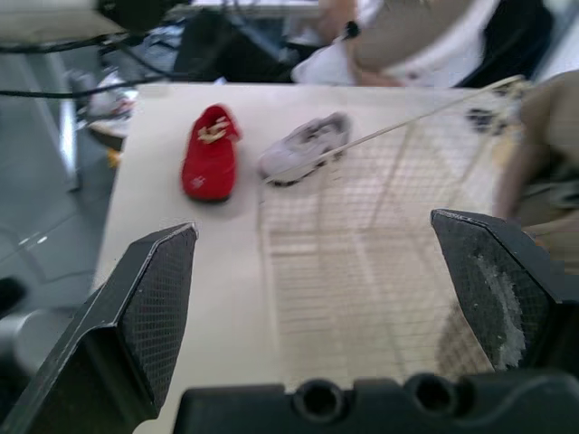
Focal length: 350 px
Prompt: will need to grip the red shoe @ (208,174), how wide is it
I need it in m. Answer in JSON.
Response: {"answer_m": 0.065}

